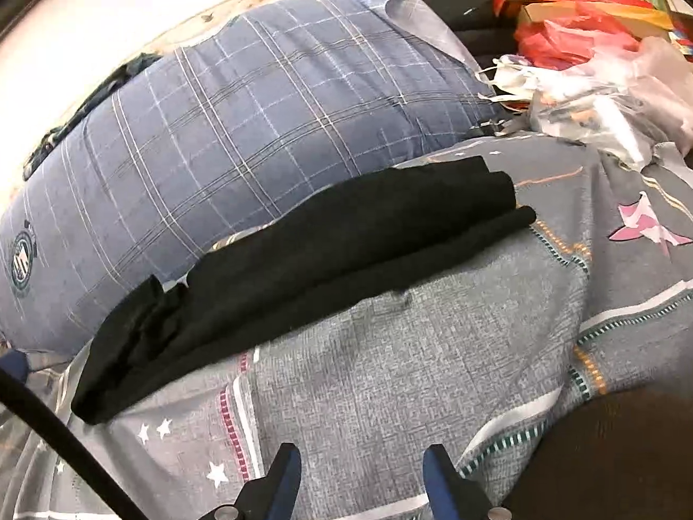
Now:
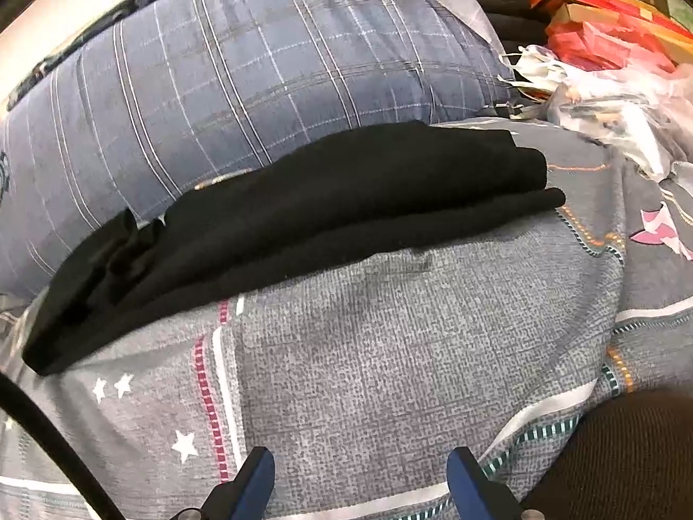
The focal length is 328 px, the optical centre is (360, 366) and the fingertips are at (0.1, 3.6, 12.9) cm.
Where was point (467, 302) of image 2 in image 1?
[444, 332]
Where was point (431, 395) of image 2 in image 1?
[414, 417]
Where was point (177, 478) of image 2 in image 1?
[212, 501]
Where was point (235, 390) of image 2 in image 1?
[253, 426]
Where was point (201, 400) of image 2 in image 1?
[227, 436]
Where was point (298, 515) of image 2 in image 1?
out of view
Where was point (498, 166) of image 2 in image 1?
[468, 197]
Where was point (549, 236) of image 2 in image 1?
[521, 255]
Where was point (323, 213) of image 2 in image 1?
[314, 271]
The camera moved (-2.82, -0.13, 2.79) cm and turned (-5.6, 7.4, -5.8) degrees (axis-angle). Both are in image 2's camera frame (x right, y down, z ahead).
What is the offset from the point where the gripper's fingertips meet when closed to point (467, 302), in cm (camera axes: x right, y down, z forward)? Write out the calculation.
In image 1: (444, 332)
Lens distortion: small
Without the rotation = (444, 332) rotated by (5.6, -7.4, 5.8) degrees = (405, 307)
Disparity in x = 405 − 467 = -62 px
Pixels from centre = 405 − 360 = 45 px
Depth = (focal length × move right − pixels from centre × move ahead) ÷ disparity = (328 × (-2.82) − 45 × 2.79) ÷ (-62) = (-924.96 − 125.55) ÷ (-62) = -1050.51 ÷ (-62) = 16.9 cm
Right of the camera ≈ 5.8 cm
Down from the camera ≈ -3.5 cm
Offset = (right, down, depth) − fingertips = (5.8, -3.5, 16.9) − (0.1, 3.6, 12.9) = (5.7, -7.1, 4.0) cm
Between the fingers? no
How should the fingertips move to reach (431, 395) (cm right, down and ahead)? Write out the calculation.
In image 1: (414, 417)
Lens distortion: small
Without the rotation = (414, 417) rotated by (5.6, -7.4, 5.8) degrees = (367, 387)
Disparity in x = 367 − 431 = -64 px
Pixels from centre = 367 − 360 = 7 px
Depth = (focal length × move right − pixels from centre × move ahead) ÷ disparity = (328 × (-2.82) − 7 × 2.79) ÷ (-64) = (-924.96 − 19.53) ÷ (-64) = -944.49 ÷ (-64) = 14.8 cm
Right of the camera = (x − centre x) × depth ÷ focal length = (431 − 360) × 14.8 ÷ 328 = 3.2 cm
Down from the camera = (y − centre y) × depth ÷ focal length = (395 − 366) × 14.8 ÷ 328 = 1.3 cm
Offset = (right, down, depth) − fingertips = (3.2, 1.3, 14.8) − (0.1, 3.6, 12.9) = (3.1, -2.3, 1.9) cm
Between the fingers? no
